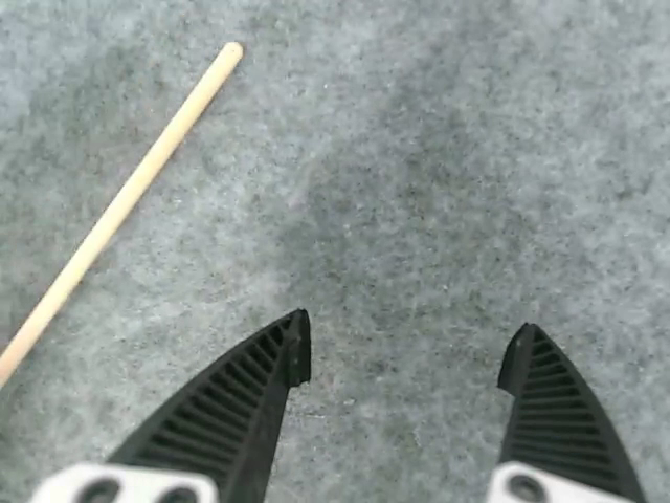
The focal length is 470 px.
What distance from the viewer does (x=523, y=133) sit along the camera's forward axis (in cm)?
13.8

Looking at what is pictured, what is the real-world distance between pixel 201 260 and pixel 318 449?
68 millimetres

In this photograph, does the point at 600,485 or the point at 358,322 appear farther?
the point at 358,322

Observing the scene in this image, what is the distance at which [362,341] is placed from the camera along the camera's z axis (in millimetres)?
143

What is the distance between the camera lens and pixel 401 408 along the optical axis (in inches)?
5.55

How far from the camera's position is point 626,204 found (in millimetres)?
135

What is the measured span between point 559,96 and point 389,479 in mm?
123

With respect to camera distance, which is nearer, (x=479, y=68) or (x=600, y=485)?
(x=600, y=485)

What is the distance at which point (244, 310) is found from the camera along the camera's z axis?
0.480 ft

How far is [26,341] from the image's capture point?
15.4cm

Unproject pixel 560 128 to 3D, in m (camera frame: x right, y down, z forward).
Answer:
(0.062, -0.036, 0.137)

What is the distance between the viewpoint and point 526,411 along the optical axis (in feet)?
0.31

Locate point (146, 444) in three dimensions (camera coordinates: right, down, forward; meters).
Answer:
(-0.034, 0.033, 0.081)

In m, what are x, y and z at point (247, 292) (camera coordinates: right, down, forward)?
(-0.030, 0.013, 0.146)

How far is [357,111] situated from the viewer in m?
0.14

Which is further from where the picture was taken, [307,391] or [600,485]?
[307,391]

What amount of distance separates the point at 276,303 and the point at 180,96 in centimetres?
7.2

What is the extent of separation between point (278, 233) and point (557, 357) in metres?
0.08

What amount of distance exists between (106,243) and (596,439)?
0.14 meters

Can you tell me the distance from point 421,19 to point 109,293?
128 mm

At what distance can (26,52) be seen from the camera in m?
0.16
